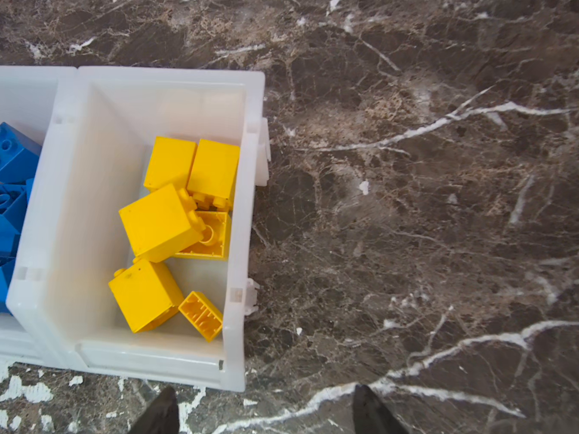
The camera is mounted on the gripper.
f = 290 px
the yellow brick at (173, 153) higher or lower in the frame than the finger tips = higher
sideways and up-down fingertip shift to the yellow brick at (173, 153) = left: 0.06 m; up: 0.04 m
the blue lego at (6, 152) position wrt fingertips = left: 0.19 m; up: 0.04 m; forward: 0.16 m
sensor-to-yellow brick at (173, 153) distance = 0.22 m
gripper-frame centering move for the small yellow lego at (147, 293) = left: 0.08 m; down: 0.03 m
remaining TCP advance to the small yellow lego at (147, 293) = 0.10 m
